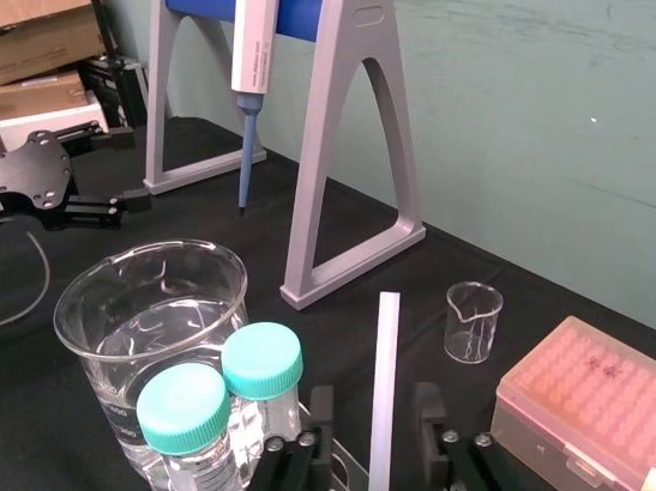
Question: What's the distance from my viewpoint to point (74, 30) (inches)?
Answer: 60.3in.

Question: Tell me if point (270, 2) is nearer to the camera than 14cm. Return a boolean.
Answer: False

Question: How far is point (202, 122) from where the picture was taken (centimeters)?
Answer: 78.8cm.

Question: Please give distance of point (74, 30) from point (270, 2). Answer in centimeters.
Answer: 150.5cm.

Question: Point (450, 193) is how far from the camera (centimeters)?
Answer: 81.2cm.

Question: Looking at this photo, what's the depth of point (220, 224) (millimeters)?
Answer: 522mm.

